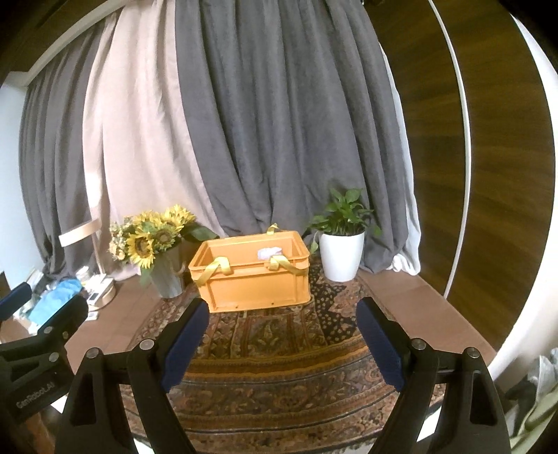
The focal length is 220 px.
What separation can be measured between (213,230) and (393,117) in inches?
28.03

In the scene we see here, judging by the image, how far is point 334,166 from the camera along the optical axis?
0.623 meters

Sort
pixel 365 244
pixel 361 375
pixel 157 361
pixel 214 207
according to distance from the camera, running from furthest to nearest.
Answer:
pixel 214 207, pixel 365 244, pixel 361 375, pixel 157 361

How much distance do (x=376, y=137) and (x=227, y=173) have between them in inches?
18.06

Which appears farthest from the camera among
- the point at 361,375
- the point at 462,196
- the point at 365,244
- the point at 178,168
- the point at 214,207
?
the point at 214,207

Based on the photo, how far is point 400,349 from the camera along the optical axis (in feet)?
0.216

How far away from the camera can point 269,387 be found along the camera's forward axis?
1.068 feet

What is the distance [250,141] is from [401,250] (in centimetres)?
61.3

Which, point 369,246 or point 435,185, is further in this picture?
point 369,246

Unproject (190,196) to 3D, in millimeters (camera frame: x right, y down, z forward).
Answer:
(-308, -145, 670)

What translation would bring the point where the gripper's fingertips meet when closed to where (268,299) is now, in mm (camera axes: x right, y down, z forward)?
(-37, 116, 414)

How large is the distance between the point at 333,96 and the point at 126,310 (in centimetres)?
92.3

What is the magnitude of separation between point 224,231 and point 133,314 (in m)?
0.455

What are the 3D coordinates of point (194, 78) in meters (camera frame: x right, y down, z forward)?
(-0.284, -0.523, 0.511)

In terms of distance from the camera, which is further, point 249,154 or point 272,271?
point 249,154

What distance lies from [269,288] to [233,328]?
135 millimetres

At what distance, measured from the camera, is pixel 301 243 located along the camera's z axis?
571 mm

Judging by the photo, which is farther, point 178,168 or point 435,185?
point 178,168

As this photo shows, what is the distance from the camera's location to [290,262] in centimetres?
49.3

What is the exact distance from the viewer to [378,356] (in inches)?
3.00

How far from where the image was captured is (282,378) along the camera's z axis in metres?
0.343

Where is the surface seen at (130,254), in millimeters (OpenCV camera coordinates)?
(-395, 38, 461)

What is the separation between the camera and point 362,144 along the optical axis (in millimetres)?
559

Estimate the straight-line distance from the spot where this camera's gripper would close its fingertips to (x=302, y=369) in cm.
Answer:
31.5

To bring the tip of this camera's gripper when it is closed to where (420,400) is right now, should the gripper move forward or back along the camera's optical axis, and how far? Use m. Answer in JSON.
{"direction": "back", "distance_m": 0.087}

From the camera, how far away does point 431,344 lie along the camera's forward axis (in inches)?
13.73

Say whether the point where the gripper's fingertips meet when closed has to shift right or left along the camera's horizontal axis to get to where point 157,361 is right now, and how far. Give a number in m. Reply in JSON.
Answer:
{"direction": "left", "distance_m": 0.048}
